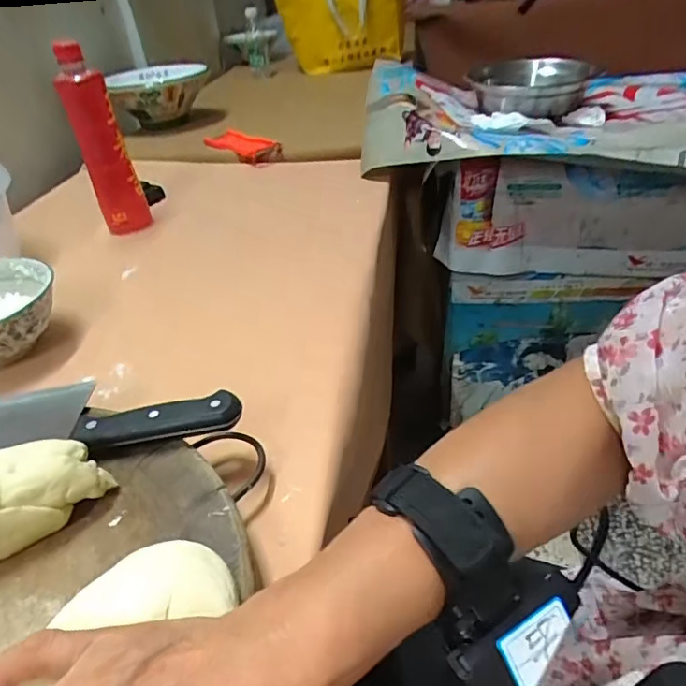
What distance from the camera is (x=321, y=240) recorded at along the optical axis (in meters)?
0.828

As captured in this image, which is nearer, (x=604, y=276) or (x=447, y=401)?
(x=604, y=276)

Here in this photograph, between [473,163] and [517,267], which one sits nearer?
[473,163]

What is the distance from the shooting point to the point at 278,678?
18.5 cm

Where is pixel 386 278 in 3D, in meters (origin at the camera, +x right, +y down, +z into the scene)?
(0.072, -0.105, 0.860)

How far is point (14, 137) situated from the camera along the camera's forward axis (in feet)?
2.907

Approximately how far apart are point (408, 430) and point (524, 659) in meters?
0.881

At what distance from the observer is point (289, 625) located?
0.197m

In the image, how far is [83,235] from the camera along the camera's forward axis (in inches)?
29.84

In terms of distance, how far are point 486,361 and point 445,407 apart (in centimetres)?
13.9

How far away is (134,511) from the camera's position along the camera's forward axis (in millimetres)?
314

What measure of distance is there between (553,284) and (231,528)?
757 mm

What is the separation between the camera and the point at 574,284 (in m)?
0.888

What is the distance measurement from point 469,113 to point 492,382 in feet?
1.613

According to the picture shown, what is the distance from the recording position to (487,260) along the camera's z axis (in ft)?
2.846

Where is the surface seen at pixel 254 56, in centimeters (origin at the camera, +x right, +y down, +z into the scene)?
(-28.5, -92.0, 171.6)

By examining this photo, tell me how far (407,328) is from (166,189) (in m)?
0.494

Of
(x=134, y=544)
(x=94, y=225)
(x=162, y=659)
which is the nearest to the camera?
(x=162, y=659)

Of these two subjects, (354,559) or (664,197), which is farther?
(664,197)

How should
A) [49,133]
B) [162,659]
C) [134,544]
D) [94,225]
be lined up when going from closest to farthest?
[162,659] < [134,544] < [94,225] < [49,133]

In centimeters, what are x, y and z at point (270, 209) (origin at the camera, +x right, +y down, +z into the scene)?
(-11.1, -20.4, 81.1)

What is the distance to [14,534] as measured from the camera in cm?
28.3

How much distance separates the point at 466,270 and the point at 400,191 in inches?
6.95
